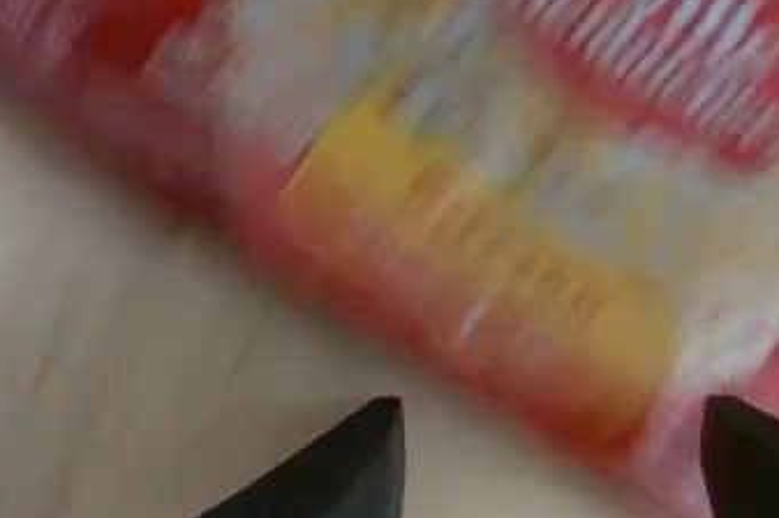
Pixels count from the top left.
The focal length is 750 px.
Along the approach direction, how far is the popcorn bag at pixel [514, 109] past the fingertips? About 18 mm.
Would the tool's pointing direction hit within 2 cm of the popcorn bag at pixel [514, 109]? Nope.
